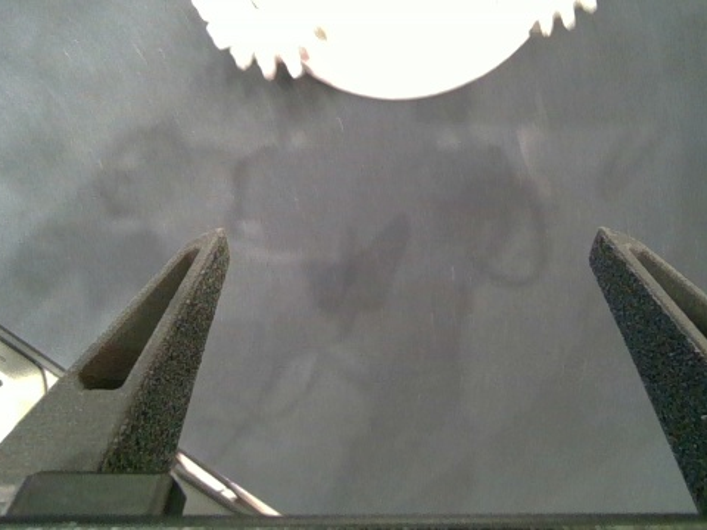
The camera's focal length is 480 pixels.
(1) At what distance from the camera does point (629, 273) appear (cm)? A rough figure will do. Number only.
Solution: 11
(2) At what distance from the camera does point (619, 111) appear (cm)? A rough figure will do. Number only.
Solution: 21
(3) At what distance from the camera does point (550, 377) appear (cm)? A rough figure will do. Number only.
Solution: 28
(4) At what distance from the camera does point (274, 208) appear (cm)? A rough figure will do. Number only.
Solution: 24
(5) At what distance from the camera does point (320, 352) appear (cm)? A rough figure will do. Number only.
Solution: 28
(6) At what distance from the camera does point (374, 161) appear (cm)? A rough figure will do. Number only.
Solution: 22
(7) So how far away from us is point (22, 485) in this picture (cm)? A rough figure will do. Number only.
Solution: 6
